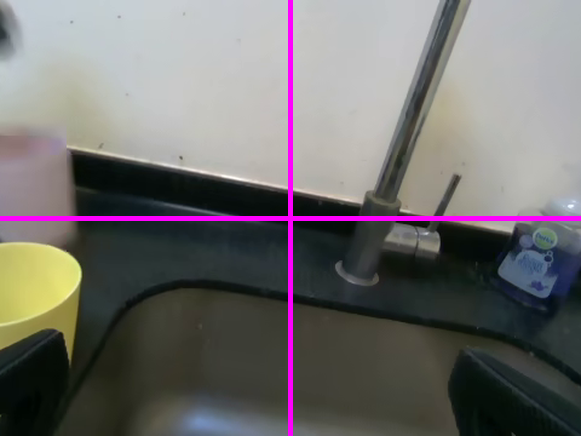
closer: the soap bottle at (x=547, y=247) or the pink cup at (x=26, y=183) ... The pink cup.
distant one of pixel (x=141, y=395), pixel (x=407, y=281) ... Pixel (x=407, y=281).
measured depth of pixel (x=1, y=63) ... 43.4cm.
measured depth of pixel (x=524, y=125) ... 50.1cm.
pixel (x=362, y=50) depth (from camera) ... 45.2cm.
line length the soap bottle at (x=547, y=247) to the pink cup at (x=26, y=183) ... 52.8cm.
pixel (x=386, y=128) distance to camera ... 49.1cm.
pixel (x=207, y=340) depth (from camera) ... 39.8cm.
